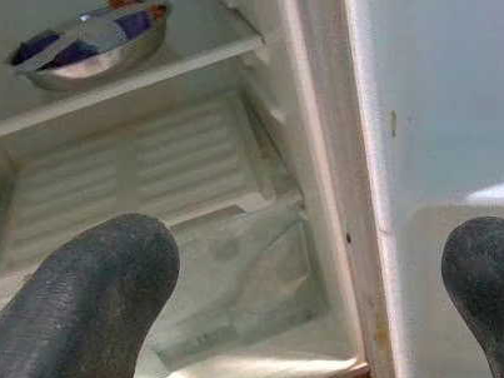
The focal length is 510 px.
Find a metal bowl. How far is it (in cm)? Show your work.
Location: (89, 34)
Opposite edges: (32, 80), (167, 2)
Apparent size = √((167 − 32)² + (80 − 2)²) = 156 px
True size ≈ 15.0 cm
Depth = focal length × true size ÷ apparent size = 510 × 15.0 ÷ 156 = 49.0 cm
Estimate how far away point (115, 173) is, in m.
0.651
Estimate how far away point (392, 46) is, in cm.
25.6
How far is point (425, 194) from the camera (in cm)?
30.9
